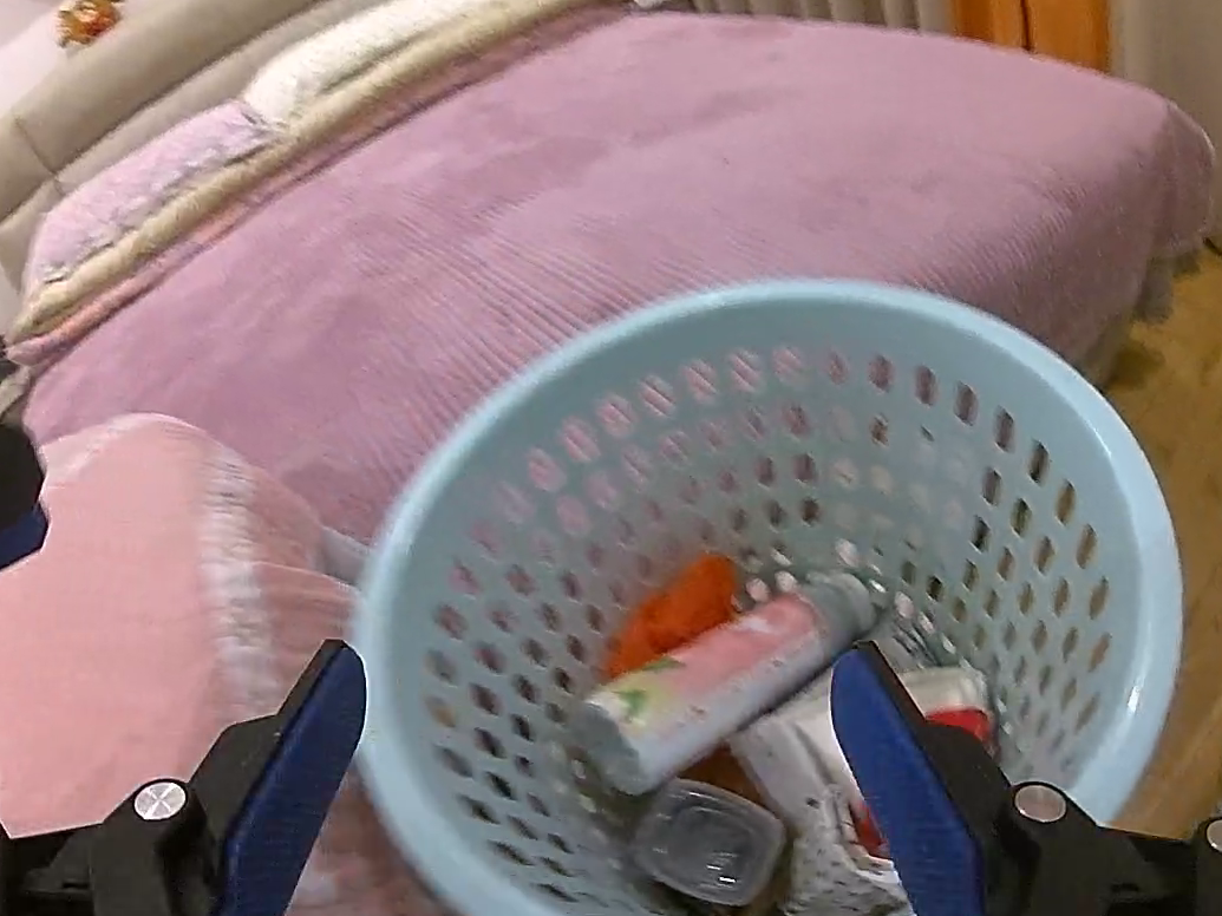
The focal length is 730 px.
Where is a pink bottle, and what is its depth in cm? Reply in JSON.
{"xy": [730, 674], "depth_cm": 31.2}
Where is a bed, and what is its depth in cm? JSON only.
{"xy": [606, 202], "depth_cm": 78.8}
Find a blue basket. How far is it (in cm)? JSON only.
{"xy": [1125, 462], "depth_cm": 18.2}
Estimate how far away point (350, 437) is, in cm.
62.9
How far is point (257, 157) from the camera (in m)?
1.352
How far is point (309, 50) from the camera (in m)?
1.489
